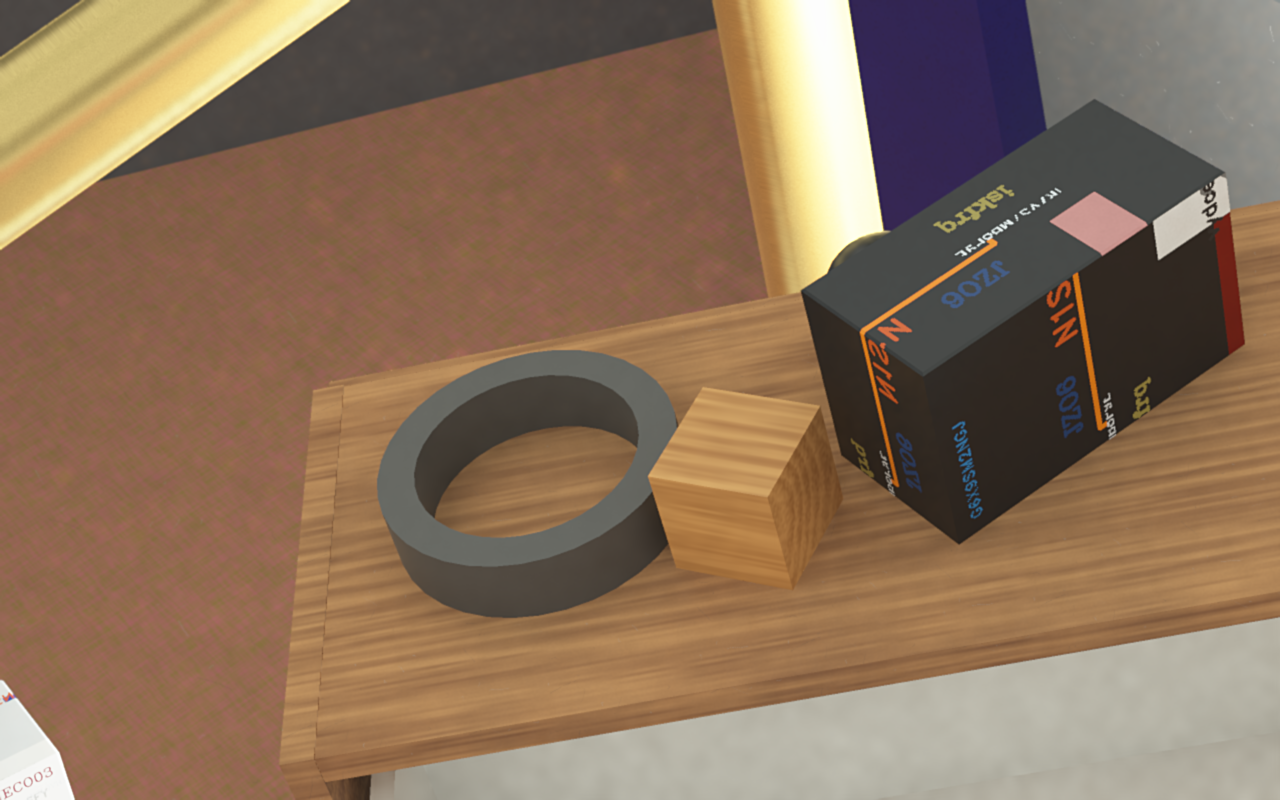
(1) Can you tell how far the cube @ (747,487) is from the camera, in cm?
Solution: Judging by eye, the cube @ (747,487) is 87.2 cm from the camera.
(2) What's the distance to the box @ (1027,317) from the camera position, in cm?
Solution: Looking through the camera, the box @ (1027,317) is about 86.0 cm away.
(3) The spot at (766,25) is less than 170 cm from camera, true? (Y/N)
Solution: Y
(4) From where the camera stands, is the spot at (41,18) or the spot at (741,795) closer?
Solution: The nearer to the camera, of the spot at (41,18) and the spot at (741,795), is the spot at (741,795).
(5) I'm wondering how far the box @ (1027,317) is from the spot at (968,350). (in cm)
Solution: Straight-line distance, the spot at (968,350) to the box @ (1027,317): 2.3 cm.
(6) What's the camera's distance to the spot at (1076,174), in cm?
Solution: The camera's distance to the spot at (1076,174) comes out to 89.6 cm.
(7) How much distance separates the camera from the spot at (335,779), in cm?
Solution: The z-distance from the camera to the spot at (335,779) is 89.4 cm.
